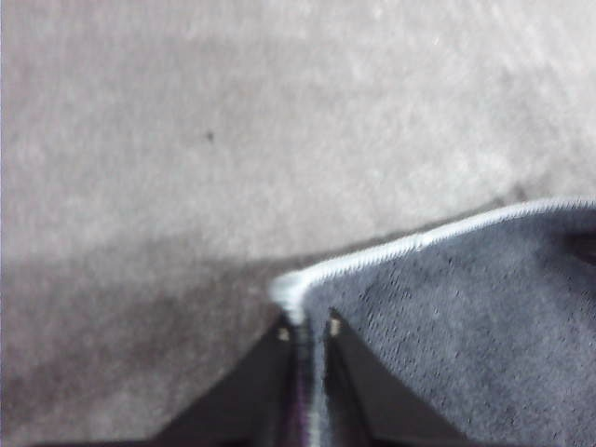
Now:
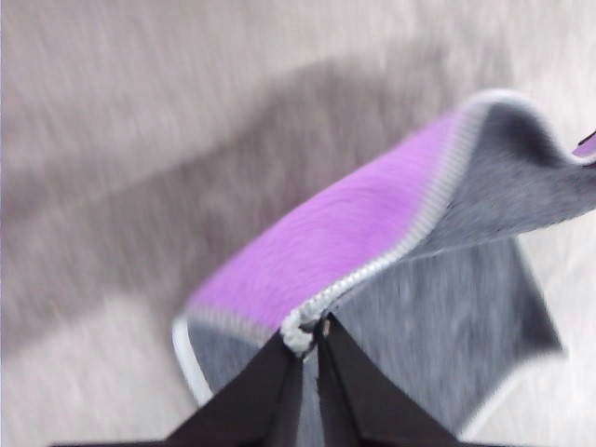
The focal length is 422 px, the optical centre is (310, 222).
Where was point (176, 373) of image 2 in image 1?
out of view
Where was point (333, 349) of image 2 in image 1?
on the gripper
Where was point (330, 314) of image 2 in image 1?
on the gripper
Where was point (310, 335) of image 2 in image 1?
on the gripper
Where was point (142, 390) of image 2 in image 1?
out of view
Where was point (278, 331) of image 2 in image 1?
on the gripper
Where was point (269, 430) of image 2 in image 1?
on the gripper
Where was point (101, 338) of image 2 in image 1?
out of view
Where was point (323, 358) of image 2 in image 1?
on the gripper
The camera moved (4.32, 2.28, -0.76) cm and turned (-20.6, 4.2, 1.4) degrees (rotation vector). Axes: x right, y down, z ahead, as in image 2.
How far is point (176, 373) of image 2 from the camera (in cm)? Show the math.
Same point in image 1: out of view, so can't triangulate
Estimated depth ≈ 16.3 cm
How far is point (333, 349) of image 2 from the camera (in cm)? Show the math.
Same point in image 1: it moves with the camera, so can't triangulate
Estimated depth ≈ 9.8 cm
